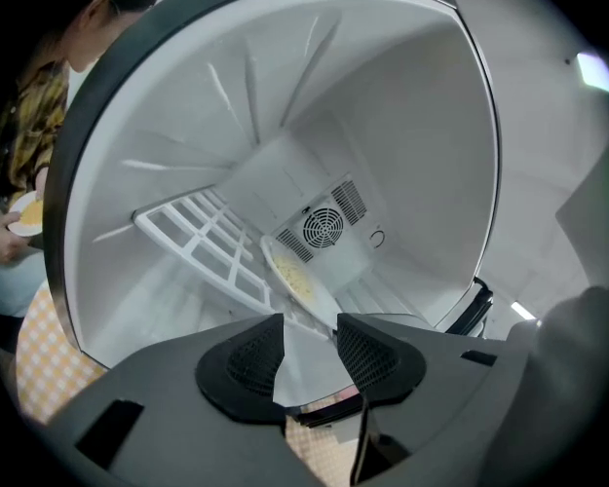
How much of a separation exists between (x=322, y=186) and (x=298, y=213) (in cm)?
6.3

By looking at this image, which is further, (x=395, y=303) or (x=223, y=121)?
(x=395, y=303)

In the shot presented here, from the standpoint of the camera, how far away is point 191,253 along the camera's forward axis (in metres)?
0.079

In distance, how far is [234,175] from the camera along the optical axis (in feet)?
0.647

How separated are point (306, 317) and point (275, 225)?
0.162 metres

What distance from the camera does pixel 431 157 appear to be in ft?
0.386

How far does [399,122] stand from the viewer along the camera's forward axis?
0.385ft

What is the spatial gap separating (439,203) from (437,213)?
0.021m

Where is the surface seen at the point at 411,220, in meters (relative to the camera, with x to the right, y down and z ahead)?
(0.197, -0.042, 0.233)

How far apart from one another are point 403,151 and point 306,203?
0.549 feet

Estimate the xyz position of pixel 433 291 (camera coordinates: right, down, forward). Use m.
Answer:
(0.248, 0.094, 0.222)

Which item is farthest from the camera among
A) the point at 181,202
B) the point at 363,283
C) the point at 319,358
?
the point at 363,283

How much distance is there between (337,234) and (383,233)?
0.436 feet

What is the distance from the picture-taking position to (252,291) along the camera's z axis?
111mm

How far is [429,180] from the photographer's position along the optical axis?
143mm

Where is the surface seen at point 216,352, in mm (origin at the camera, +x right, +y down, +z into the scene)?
(-37, 45, 48)

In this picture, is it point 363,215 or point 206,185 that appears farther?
point 363,215

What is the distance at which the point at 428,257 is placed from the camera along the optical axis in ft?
0.804

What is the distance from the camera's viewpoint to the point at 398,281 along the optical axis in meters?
0.284

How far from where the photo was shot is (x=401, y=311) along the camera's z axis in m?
0.241

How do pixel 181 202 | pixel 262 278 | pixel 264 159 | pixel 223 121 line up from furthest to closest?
pixel 264 159 > pixel 262 278 > pixel 181 202 > pixel 223 121

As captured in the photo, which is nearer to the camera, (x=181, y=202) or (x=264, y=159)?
(x=181, y=202)

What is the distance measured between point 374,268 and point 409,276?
88 millimetres
